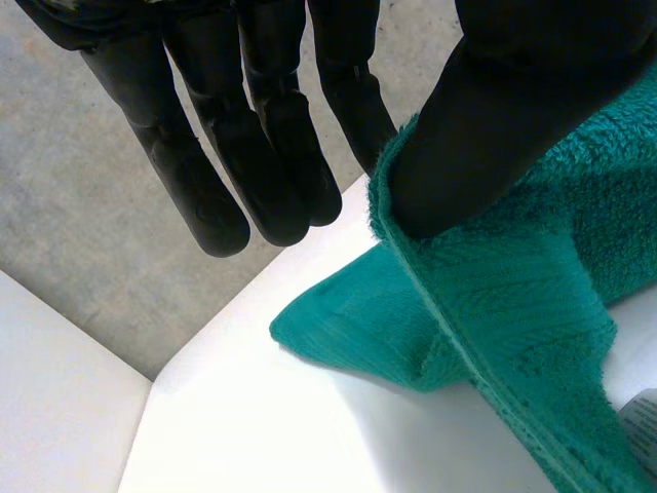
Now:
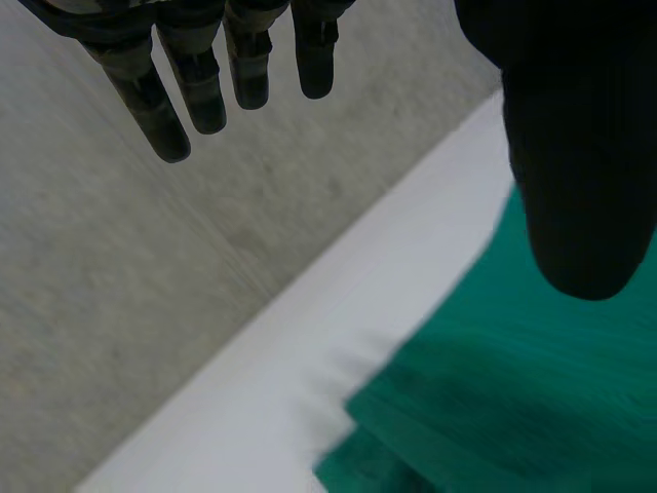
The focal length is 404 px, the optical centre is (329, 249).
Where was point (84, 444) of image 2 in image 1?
[245, 257]
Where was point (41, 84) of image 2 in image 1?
out of view
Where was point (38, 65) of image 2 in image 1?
out of view
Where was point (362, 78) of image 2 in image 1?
out of view
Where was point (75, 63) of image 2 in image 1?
out of view
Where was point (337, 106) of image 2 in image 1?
out of view
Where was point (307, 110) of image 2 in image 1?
out of view
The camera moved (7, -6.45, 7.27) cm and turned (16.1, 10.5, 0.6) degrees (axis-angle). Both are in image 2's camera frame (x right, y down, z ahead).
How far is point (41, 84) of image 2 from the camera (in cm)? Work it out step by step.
Same point in image 1: out of view, so can't triangulate
Depth by eye ≈ 53.0 cm
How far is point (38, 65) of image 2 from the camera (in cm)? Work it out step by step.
Same point in image 1: out of view, so can't triangulate
Depth by eye ≈ 53.0 cm
